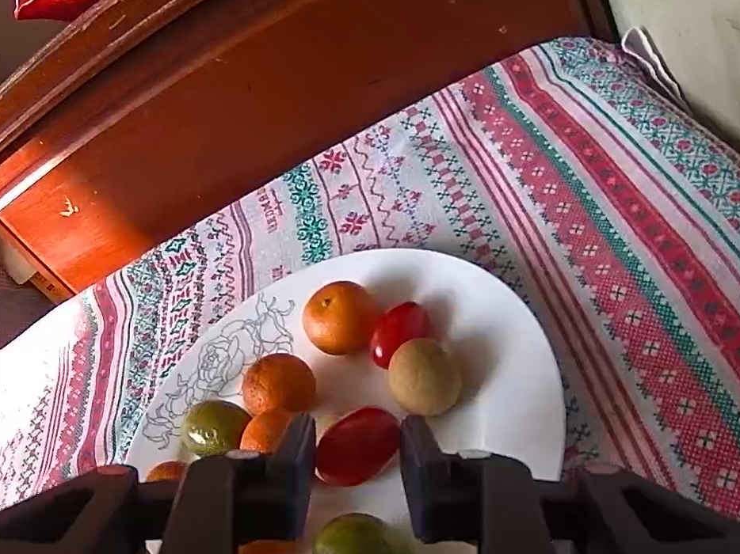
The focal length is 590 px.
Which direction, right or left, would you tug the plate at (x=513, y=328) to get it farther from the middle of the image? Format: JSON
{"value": "right"}
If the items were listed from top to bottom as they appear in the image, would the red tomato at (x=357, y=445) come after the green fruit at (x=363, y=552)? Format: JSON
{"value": "no"}
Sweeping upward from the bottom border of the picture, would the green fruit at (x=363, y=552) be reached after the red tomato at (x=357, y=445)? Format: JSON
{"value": "no"}
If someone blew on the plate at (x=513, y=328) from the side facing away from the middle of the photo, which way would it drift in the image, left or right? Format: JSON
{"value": "left"}
